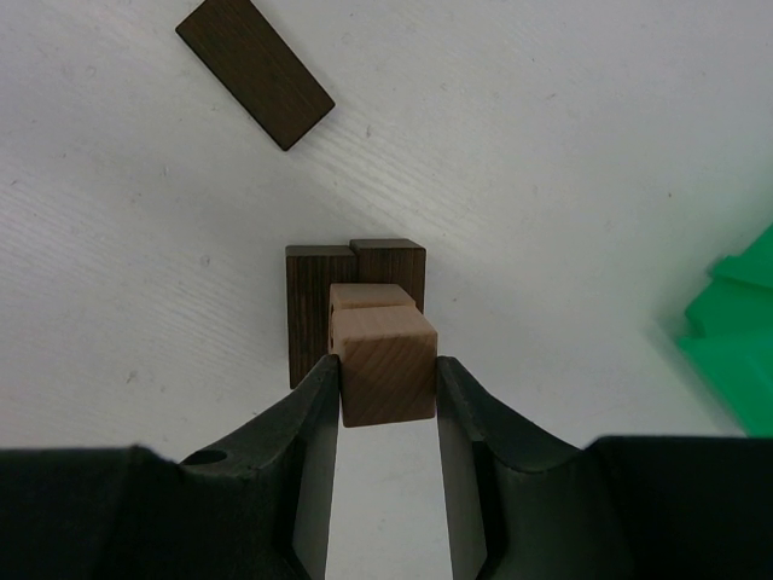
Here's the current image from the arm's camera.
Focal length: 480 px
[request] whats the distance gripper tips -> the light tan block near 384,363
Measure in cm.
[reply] ~1.0 centimeters.
